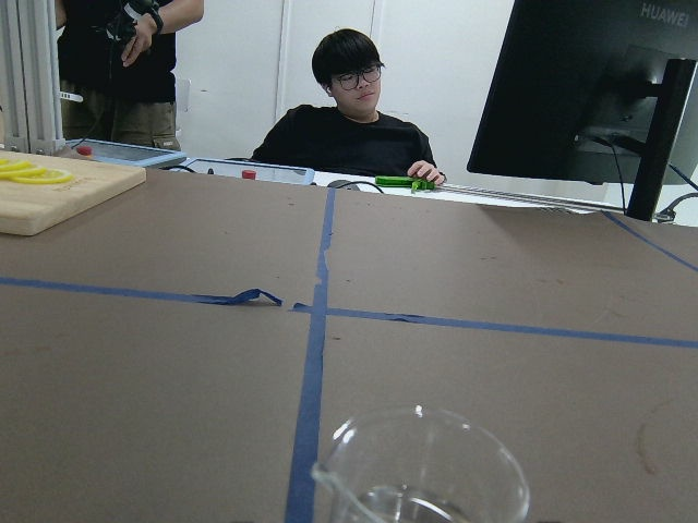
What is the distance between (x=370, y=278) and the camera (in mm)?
414

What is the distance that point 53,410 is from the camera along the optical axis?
222 mm

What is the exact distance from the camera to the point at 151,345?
0.920 ft

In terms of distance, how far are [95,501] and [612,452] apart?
223 millimetres

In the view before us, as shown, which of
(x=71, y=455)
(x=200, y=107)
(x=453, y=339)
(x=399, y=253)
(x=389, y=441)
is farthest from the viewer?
(x=200, y=107)

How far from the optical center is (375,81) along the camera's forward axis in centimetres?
155.5

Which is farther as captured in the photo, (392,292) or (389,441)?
(392,292)

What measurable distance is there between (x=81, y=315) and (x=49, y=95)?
47.2 centimetres

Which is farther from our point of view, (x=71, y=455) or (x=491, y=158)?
(x=491, y=158)

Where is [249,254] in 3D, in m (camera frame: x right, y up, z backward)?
(-0.087, 0.005, -0.433)

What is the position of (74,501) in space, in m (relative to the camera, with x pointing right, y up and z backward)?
(-0.098, -0.086, -0.178)

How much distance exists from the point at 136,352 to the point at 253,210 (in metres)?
0.309

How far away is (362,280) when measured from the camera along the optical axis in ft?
1.334

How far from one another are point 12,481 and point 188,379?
8.5 centimetres

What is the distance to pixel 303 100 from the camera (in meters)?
2.498

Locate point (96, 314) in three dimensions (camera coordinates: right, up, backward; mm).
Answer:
(-154, -33, -306)

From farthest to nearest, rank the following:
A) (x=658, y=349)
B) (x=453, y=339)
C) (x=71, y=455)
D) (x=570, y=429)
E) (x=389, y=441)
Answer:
1. (x=658, y=349)
2. (x=453, y=339)
3. (x=570, y=429)
4. (x=389, y=441)
5. (x=71, y=455)

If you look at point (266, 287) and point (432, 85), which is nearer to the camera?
point (266, 287)

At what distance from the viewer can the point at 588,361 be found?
32.2 centimetres

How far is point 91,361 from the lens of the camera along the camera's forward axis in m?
0.259

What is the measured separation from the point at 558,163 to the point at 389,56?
1843 millimetres

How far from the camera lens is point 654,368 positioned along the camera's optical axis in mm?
322

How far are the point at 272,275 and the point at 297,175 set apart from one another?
77.5 cm
